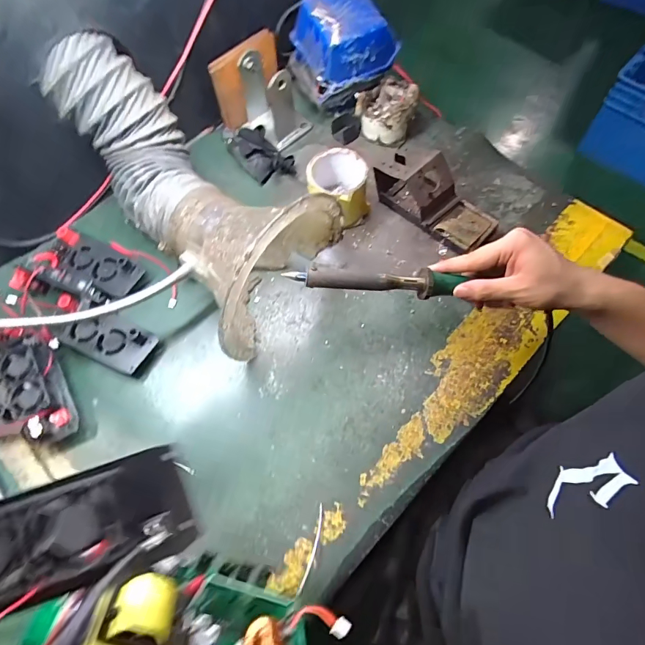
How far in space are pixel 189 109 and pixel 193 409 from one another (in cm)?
46.7

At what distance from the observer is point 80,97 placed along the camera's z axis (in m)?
0.468

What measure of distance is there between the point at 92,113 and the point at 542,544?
0.624 meters

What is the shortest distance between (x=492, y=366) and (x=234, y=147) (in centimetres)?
49.6

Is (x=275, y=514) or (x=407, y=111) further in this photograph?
(x=407, y=111)

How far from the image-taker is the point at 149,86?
1.669 ft

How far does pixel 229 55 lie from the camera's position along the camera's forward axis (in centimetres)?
57.4

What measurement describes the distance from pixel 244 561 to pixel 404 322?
12.89 inches

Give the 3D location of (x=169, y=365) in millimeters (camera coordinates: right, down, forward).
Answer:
(-192, 54, 514)

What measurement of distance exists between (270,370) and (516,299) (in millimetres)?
288

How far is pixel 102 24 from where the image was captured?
0.459 meters

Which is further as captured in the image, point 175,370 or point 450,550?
point 175,370

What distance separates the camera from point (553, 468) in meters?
0.330

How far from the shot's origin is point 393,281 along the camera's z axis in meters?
0.410

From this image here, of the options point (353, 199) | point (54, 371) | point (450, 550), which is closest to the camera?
point (450, 550)

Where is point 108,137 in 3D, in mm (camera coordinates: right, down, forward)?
(-260, -225, 498)

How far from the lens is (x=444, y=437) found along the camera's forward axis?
1.532 feet

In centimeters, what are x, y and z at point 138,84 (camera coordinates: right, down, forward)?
(-22.0, -28.6, 49.1)

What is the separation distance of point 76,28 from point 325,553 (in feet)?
2.041

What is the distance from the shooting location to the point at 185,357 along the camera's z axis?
52.1cm

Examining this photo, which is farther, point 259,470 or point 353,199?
point 353,199

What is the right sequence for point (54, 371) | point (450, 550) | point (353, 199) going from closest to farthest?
point (450, 550) → point (54, 371) → point (353, 199)

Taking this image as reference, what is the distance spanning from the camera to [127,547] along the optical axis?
0.199m
